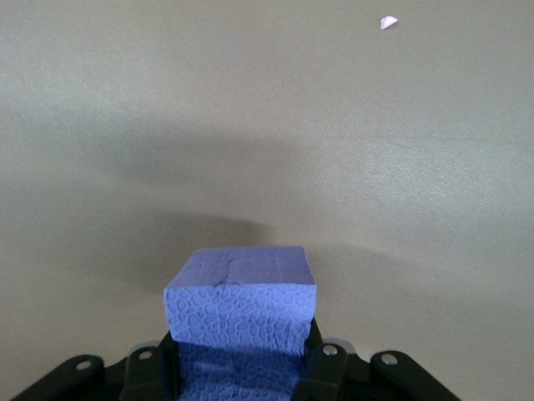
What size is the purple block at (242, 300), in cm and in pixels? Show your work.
Actual size ≈ 5.6 cm
Opposite edges: (164, 300), (314, 300)
Size in the image = 314 - 164 = 150 px
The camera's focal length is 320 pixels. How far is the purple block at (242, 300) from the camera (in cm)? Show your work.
Distance = focal length × actual size / size in the image = 320 × 5.6 / 150 = 11.9 cm
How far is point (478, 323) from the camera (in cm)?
23.1
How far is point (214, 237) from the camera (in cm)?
23.4
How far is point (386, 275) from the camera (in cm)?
23.0
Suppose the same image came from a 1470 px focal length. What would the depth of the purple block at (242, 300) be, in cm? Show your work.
Distance = focal length × actual size / size in the image = 1470 × 5.6 / 150 = 54.9 cm
